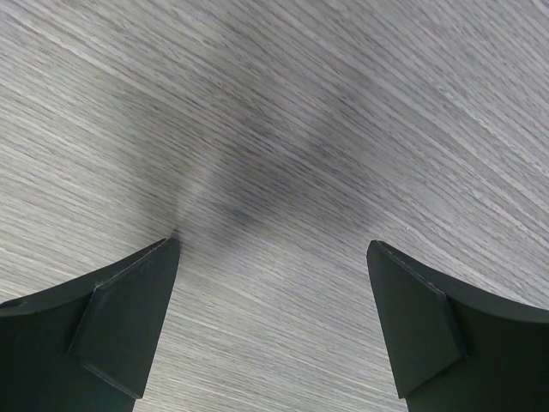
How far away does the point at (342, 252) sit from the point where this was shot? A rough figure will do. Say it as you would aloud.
Seventeen centimetres

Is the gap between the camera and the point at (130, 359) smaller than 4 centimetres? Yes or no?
No

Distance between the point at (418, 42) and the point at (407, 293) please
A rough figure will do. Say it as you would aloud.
Ten centimetres

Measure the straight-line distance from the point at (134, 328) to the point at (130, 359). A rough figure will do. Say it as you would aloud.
One centimetre

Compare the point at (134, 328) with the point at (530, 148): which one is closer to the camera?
The point at (134, 328)

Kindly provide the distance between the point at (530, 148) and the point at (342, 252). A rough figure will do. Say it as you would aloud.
Ten centimetres

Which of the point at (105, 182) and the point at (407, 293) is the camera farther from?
The point at (105, 182)

